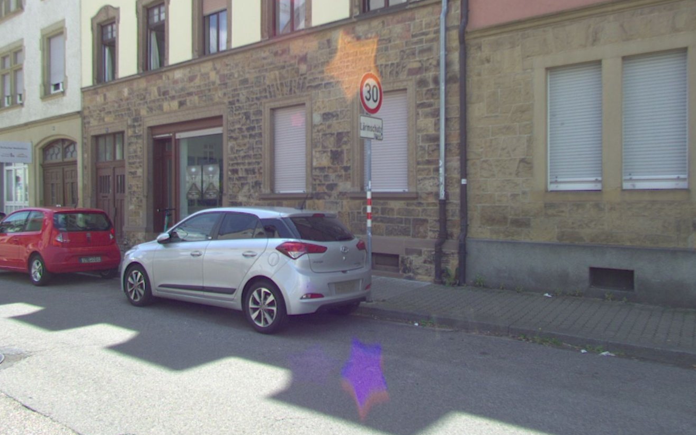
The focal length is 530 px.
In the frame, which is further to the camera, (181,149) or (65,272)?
(181,149)

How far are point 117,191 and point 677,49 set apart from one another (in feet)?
44.5

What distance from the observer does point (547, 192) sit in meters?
8.28

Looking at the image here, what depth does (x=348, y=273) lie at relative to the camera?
6.63 metres

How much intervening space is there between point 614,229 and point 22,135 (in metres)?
18.6

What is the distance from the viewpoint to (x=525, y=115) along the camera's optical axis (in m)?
8.37

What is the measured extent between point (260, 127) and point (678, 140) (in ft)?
24.5

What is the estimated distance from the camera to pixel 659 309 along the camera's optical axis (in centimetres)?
738

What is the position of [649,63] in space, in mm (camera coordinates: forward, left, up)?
(7688, -4151, 2080)

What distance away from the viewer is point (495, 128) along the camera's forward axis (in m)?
8.63

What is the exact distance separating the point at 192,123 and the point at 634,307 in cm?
995

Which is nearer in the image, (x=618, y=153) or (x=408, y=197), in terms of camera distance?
(x=618, y=153)

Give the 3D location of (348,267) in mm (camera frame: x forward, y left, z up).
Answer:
(6589, 9, -592)

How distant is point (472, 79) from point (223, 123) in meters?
5.86

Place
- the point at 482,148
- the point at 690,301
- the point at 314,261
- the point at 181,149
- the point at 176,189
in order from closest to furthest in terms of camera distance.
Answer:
the point at 314,261 < the point at 690,301 < the point at 482,148 < the point at 181,149 < the point at 176,189

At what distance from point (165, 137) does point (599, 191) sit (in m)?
10.2

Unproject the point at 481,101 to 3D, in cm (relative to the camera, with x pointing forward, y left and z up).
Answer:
(875, -214, 182)

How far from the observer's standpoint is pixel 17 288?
9406 mm

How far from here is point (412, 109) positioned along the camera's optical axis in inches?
370

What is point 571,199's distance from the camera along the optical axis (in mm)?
8066

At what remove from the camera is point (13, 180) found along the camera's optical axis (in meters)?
18.9

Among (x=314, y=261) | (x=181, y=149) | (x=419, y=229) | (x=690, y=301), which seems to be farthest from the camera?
(x=181, y=149)
